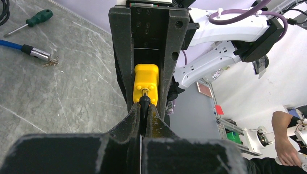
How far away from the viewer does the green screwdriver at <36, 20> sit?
approx. 44.6 centimetres
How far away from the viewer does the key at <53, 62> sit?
approx. 43.1 centimetres
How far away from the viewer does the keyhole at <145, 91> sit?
approx. 15.4 centimetres
